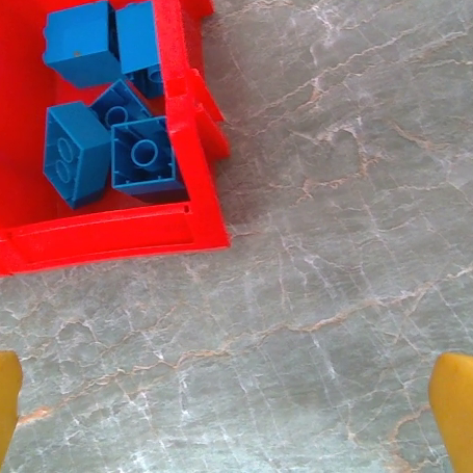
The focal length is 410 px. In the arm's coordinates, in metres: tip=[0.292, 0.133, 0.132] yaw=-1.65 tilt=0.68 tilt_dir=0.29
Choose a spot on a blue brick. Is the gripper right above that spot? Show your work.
Blue brick: pixel (146, 174)
Going straight down, the gripper lands at: (291, 329)
Offset right in the picture: about -0.067 m
Offset up in the picture: about 0.078 m
Picture right, in the arm's axes = (cos(yaw), sin(yaw)) = (cos(-1.65), sin(-1.65)) = (-0.079, -0.997)
Picture up, in the arm's axes = (-sin(yaw), cos(yaw)) = (0.997, -0.079)
Move = offset right * picture right + offset up * picture up = -0.067 * (-0.079, -0.997) + 0.078 * (0.997, -0.079) = (0.083, 0.061) m
Target = tip + move = (0.292, 0.133) + (0.083, 0.061) = (0.375, 0.194) m
Length of the move = sqrt(0.083^2 + 0.061^2) = 0.103 m
Lined up (within 0.02 m)? 0.103 >= 0.02, so no
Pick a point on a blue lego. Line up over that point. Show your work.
Blue lego: pixel (77, 160)
Going straight down, the gripper lands at: (291, 329)
Offset right in the picture: about -0.103 m
Offset up in the picture: about 0.086 m
Picture right, in the arm's axes = (cos(yaw), sin(yaw)) = (cos(-1.65), sin(-1.65)) = (-0.079, -0.997)
Picture up, in the arm's axes = (-sin(yaw), cos(yaw)) = (0.997, -0.079)
Move = offset right * picture right + offset up * picture up = -0.103 * (-0.079, -0.997) + 0.086 * (0.997, -0.079) = (0.094, 0.096) m
Target = tip + move = (0.292, 0.133) + (0.094, 0.096) = (0.386, 0.229) m
Length of the move = sqrt(0.094^2 + 0.096^2) = 0.134 m
Lined up before moving (within 0.02 m)? 0.134 >= 0.02, so no
